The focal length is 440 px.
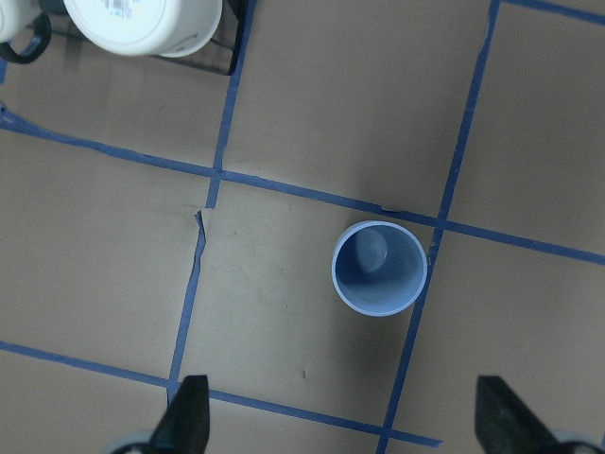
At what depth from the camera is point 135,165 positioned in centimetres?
44.2

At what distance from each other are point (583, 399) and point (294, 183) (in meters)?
0.386

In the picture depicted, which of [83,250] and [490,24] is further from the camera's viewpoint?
[83,250]

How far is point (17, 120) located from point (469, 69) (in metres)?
0.453

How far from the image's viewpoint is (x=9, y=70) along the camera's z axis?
431 mm

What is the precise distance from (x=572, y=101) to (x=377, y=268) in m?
0.253

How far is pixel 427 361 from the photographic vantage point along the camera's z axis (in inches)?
18.29

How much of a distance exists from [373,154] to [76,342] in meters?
0.371

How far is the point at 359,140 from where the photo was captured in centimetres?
43.7

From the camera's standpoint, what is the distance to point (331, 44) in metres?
0.427

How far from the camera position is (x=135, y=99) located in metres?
0.434

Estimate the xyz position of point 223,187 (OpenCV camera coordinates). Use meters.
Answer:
(-0.084, -0.039, 0.444)

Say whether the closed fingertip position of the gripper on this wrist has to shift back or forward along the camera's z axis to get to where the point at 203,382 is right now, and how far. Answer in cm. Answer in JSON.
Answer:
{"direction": "back", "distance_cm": 2.0}

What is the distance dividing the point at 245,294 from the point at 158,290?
0.091m

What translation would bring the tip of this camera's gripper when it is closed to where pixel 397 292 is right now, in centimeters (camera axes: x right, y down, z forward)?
(6.8, 0.0, 22.3)

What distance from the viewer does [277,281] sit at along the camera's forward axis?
0.456 metres

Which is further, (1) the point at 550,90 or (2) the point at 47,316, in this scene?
(2) the point at 47,316

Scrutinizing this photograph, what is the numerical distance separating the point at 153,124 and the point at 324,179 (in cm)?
18.0

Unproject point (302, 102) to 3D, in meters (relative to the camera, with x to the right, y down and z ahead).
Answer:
(-0.004, -0.122, 0.433)

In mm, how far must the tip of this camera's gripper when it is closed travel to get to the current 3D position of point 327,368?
320

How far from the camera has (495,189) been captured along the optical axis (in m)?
0.442

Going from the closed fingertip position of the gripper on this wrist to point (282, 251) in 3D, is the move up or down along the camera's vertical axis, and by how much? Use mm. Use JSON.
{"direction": "up", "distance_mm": 33}

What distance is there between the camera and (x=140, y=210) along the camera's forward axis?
1.468ft

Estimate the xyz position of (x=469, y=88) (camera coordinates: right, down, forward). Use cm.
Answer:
(16.0, -13.6, 43.0)
